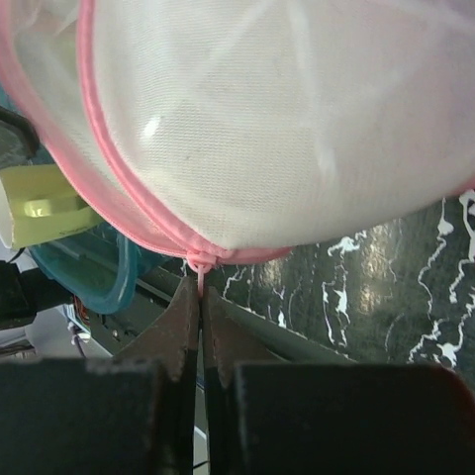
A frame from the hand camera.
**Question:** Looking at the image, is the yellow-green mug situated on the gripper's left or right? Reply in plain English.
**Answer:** To line up with the yellow-green mug, the gripper must shift left.

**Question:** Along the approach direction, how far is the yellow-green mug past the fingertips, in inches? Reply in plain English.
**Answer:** The forward offset of the yellow-green mug from the gripper's fingertips along the approach axis is 6.6 inches.

